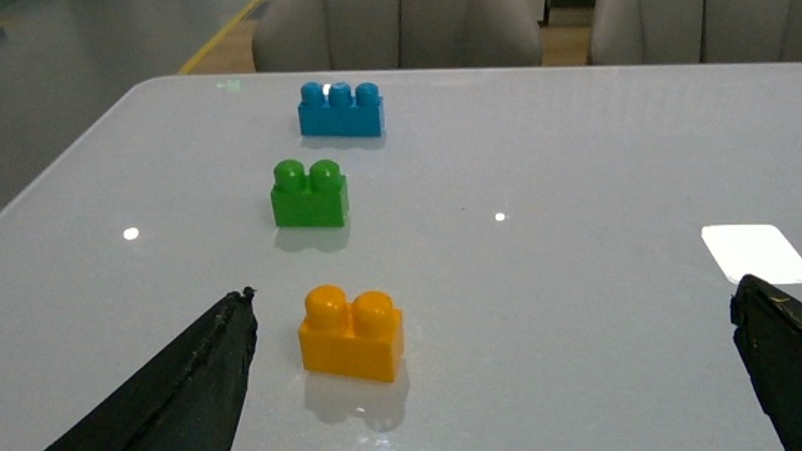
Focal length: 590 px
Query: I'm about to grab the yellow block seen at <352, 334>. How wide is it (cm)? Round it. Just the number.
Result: 7
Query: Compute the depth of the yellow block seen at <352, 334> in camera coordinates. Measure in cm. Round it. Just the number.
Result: 38
